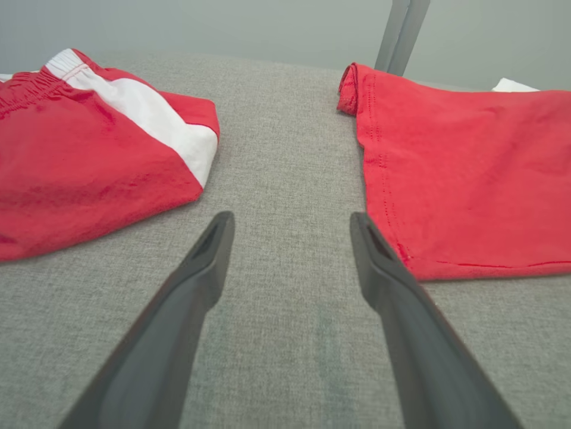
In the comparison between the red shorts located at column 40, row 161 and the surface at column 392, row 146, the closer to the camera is the red shorts located at column 40, row 161.
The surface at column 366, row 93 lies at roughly 25.0 cm from the camera.
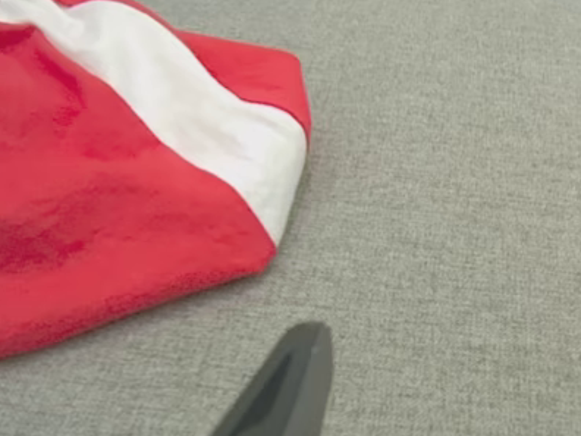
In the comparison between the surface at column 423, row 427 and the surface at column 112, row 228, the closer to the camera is the surface at column 423, row 427.
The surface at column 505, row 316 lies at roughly 18.6 cm from the camera.
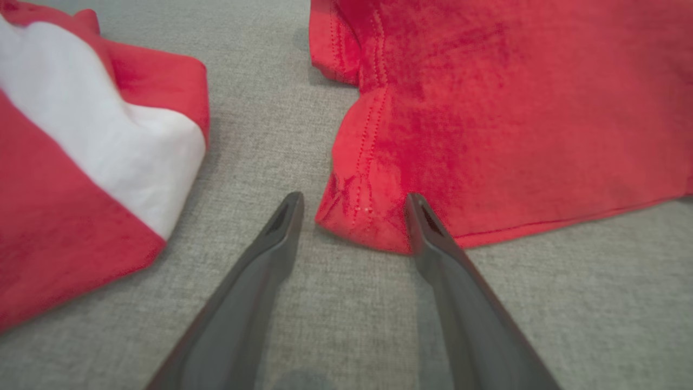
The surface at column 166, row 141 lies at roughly 8.3 cm from the camera.
